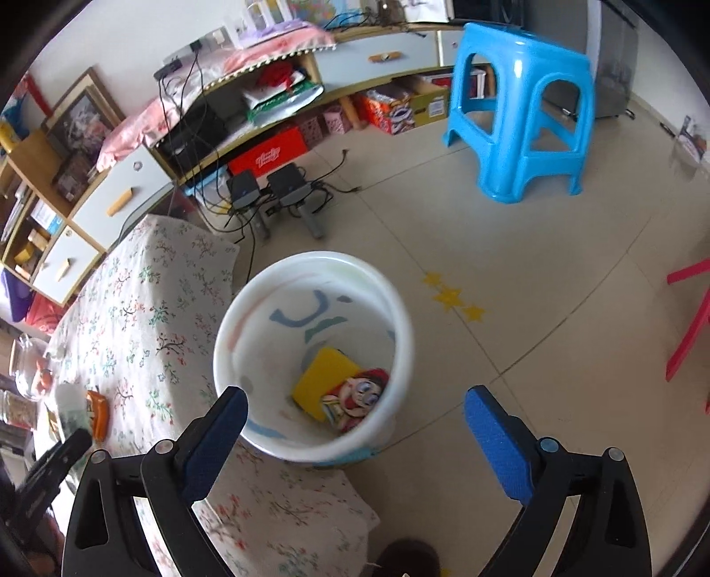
Can you measure point (311, 227) to point (522, 302) in cm? About 52.9 centimetres.
Estimate how far from the lens point (311, 227) is. In cm, please. About 65.8 centimetres.
Estimate the camera's range to point (295, 396). In cm, please. About 32.3 centimetres.
Could you estimate how far point (424, 385) is from the camera in cm? About 48.8 centimetres.
